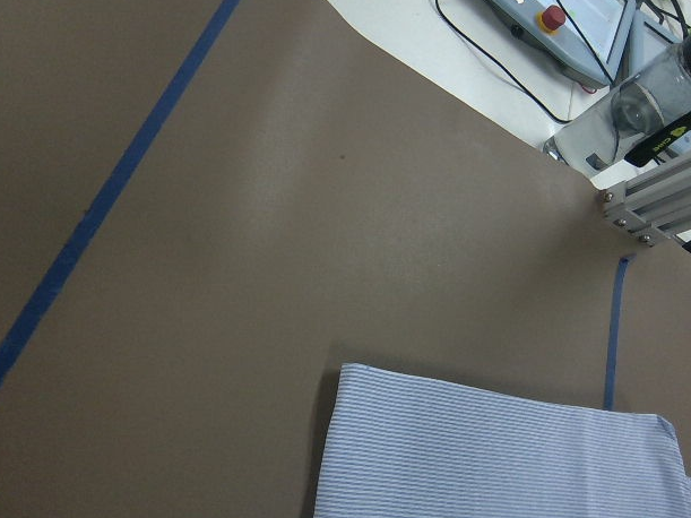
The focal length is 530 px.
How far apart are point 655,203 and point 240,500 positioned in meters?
0.406

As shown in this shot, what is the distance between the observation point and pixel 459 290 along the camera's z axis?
39.1cm

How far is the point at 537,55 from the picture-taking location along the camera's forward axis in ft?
2.306

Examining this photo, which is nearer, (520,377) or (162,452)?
(162,452)

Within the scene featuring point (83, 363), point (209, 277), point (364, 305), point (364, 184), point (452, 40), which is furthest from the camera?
point (452, 40)

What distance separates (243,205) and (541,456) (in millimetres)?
272

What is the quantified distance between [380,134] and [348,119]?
0.028 meters

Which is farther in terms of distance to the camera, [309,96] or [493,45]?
[493,45]

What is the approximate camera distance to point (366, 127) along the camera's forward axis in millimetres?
402

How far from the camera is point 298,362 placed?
1.053ft

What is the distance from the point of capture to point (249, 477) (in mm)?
288

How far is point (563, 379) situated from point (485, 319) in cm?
8.2

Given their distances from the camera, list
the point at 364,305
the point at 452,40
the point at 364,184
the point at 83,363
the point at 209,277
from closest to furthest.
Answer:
the point at 83,363
the point at 209,277
the point at 364,305
the point at 364,184
the point at 452,40

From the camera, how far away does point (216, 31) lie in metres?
0.369

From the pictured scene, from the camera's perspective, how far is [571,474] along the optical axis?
0.380m

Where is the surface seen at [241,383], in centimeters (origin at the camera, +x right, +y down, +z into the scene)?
(-6.0, 7.2, 30.3)

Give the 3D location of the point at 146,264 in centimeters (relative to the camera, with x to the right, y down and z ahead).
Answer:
(-11.3, 0.3, 30.0)

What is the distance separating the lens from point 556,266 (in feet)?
1.455

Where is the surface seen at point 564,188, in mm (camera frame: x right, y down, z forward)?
(200, -64, 479)

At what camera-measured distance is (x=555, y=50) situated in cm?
67.8

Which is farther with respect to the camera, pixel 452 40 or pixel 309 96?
pixel 452 40

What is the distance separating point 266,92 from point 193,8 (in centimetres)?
7.6

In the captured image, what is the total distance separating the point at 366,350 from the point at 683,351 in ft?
1.077
